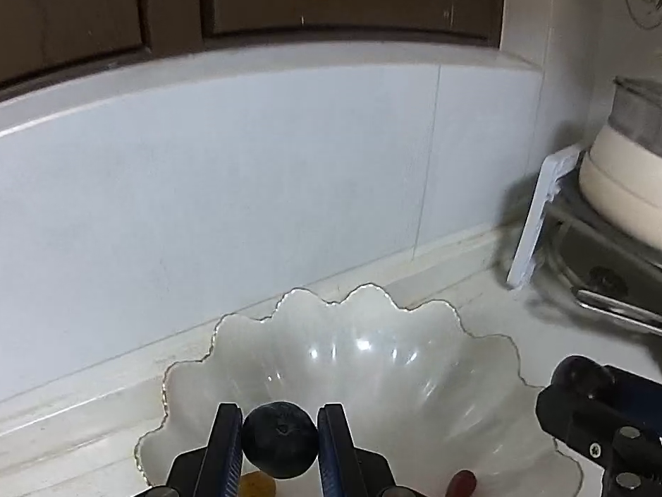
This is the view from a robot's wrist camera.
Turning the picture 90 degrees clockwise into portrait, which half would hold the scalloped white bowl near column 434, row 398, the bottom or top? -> bottom
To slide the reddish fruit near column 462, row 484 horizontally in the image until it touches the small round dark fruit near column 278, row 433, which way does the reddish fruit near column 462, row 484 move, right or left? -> left
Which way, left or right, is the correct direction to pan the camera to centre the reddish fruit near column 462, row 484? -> right
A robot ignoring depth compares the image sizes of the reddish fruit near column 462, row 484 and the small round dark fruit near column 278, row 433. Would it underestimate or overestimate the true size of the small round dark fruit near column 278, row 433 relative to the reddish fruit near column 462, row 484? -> overestimate
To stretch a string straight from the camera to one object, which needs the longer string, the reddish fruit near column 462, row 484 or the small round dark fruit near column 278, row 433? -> the reddish fruit
